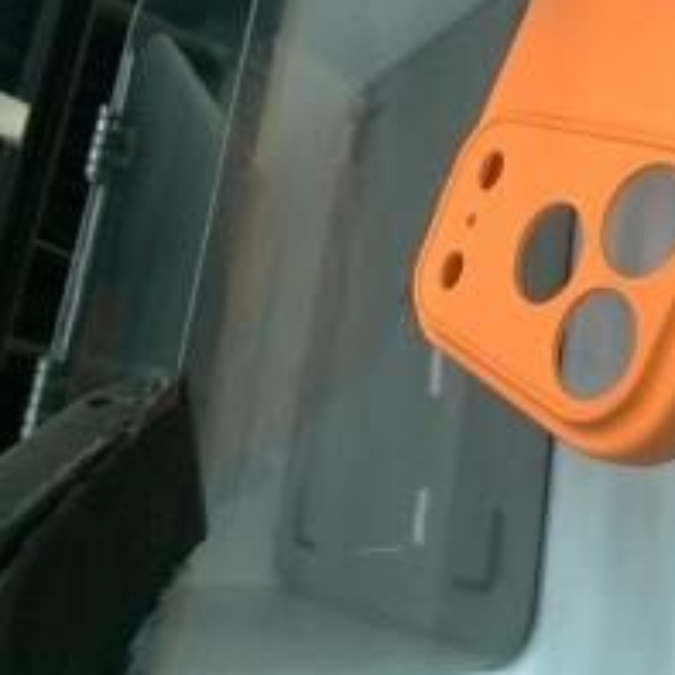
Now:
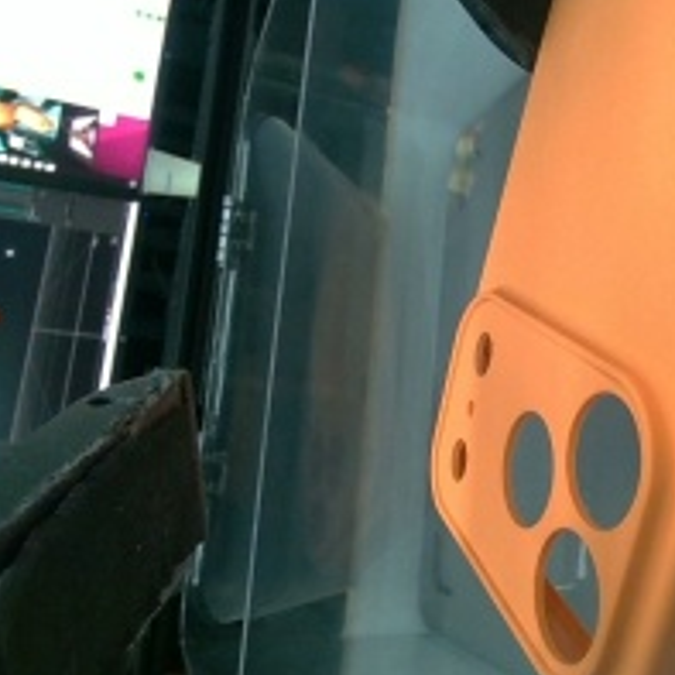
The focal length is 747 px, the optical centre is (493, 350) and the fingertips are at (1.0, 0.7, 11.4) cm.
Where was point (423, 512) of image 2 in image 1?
[285, 463]
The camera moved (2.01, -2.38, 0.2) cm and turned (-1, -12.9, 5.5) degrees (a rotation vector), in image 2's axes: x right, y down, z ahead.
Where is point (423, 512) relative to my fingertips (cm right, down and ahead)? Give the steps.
Match in image 1: (285, 463)
Lens distortion: small
With the camera's turn undone = (285, 463) rotated by (1, 12.9, -5.5) degrees = (469, 457)
Shift in y = 457 - 512 = -55 px
Pixels from centre = 457 - 350 = 107 px
Depth = (focal length * move down - pixels from centre * move ahead) / shift = (747 * (-2.38) - 107 * 0.2) / (-55) = (-1777.86 - 21.4) / (-55) = -1799.26 / (-55) = 32.7 cm
Right of the camera = (x - centre x) * depth / focal length = (423 - 493) * 32.7 / 747 = -3.1 cm
Down from the camera = (y - centre y) * depth / focal length = (512 - 350) * 32.7 / 747 = 7.1 cm
Offset = (right, down, depth) - fingertips = (-3.1, 7.1, 32.7) - (1.0, 0.7, 11.4) = (-4.1, 6.4, 21.3) cm
Between the fingers? no
